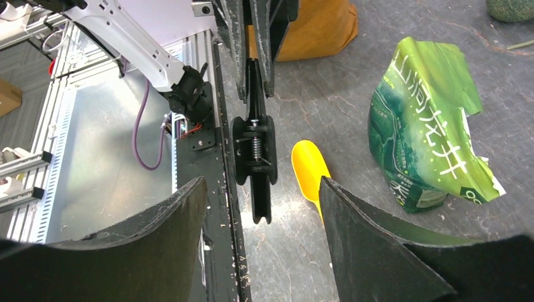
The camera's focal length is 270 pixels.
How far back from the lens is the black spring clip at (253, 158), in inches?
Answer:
6 inches
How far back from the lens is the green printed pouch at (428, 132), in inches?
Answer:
14 inches
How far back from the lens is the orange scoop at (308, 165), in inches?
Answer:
20 inches
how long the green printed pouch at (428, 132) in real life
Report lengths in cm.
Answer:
25 centimetres
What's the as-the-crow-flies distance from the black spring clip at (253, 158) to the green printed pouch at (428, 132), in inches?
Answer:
12 inches
